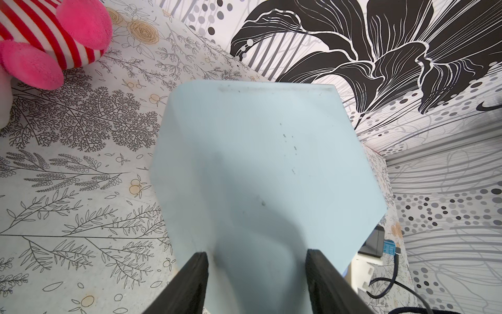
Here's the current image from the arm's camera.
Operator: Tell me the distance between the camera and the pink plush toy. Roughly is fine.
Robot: approximately 6 inches
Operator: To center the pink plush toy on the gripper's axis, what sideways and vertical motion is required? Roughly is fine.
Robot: 7 inches left and 4 inches up
